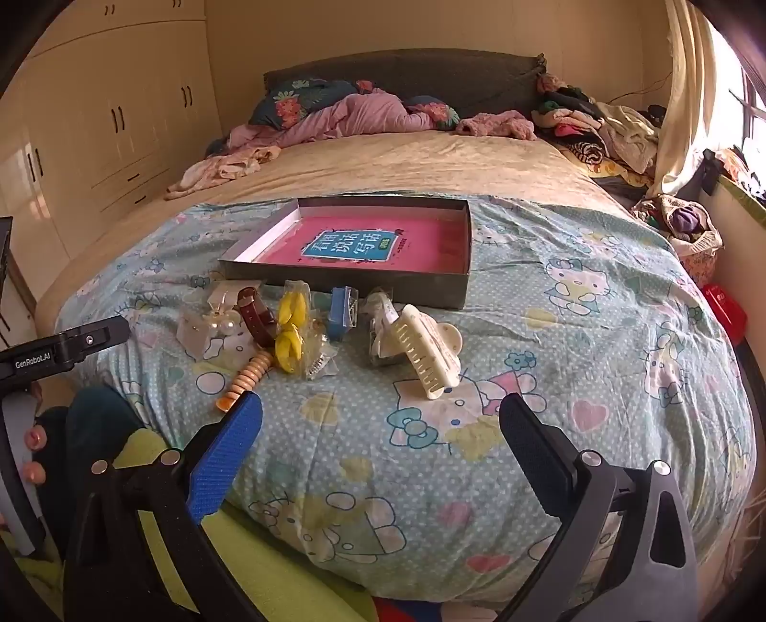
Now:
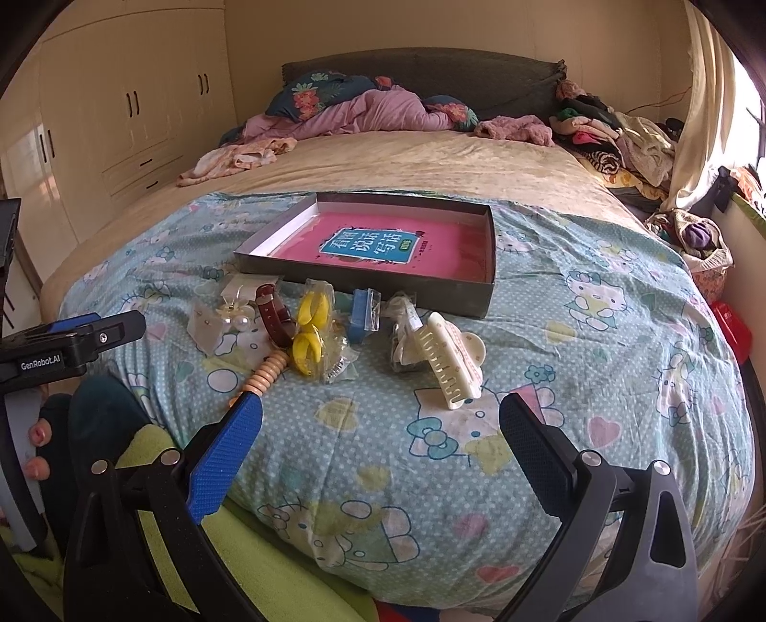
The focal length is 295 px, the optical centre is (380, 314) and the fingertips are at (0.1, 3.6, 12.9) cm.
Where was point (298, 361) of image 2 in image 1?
[281, 360]
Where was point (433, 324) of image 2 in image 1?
[407, 316]
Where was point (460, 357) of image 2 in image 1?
[435, 347]
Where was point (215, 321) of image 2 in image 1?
[202, 326]
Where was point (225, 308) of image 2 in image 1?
[212, 314]
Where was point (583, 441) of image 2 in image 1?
[567, 425]
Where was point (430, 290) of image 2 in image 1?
[407, 285]
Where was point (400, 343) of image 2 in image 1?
[377, 337]
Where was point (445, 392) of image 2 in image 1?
[423, 382]
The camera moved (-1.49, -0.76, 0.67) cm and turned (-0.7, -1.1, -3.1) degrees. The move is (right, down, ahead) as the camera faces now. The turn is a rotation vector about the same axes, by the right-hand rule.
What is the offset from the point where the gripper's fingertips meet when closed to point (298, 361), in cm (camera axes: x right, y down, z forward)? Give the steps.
Same point in image 1: (281, 360)
Lens distortion: too large to triangulate
Estimated depth ≈ 24.8 cm
Right of the camera ≈ -7.1 cm
Down from the camera ≈ 4.1 cm
Offset = (right, down, depth) - fingertips = (-7.1, 4.1, 24.8) - (0.1, 3.6, 12.9) = (-7.2, 0.5, 11.9) cm
Between the fingers? no
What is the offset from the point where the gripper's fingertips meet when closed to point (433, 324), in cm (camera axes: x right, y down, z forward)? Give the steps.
Same point in image 1: (407, 316)
Lens distortion: small
Without the rotation = (407, 316) rotated by (0.7, 1.1, 3.1) degrees = (413, 314)
Parallax in x = 413 - 433 = -20 px
Pixels from centre = 413 - 380 = 33 px
Depth = (focal length × move right - pixels from centre × move ahead) / parallax = (295 × (-1.49) - 33 × 0.67) / (-20) = (-439.55 - 22.11) / (-20) = -461.66 / (-20) = 23.1 cm
Right of the camera = (x - centre x) × depth / focal length = (433 - 380) × 23.1 / 295 = 4.2 cm
Down from the camera = (y - centre y) × depth / focal length = (324 - 314) × 23.1 / 295 = 0.8 cm
Offset = (right, down, depth) - fingertips = (4.2, 0.8, 23.1) - (0.1, 3.6, 12.9) = (4.1, -2.8, 10.2) cm
Between the fingers? no
